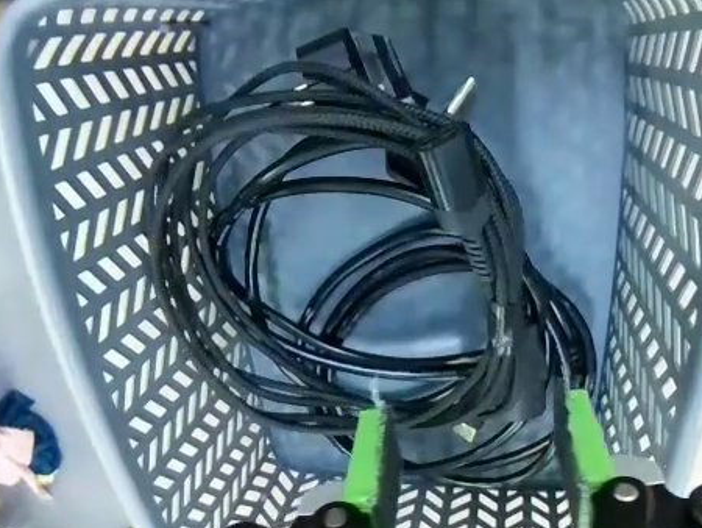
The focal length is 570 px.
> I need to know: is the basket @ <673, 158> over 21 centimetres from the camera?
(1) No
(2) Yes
(1)
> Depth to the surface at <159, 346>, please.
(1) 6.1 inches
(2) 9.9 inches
(2)
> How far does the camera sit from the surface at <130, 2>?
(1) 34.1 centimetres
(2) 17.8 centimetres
(2)
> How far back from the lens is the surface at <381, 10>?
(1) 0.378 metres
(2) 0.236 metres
(2)
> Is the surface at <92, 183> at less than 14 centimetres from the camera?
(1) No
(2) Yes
(1)
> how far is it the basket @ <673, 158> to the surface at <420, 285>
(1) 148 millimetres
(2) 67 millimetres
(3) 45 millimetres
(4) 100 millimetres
(1)
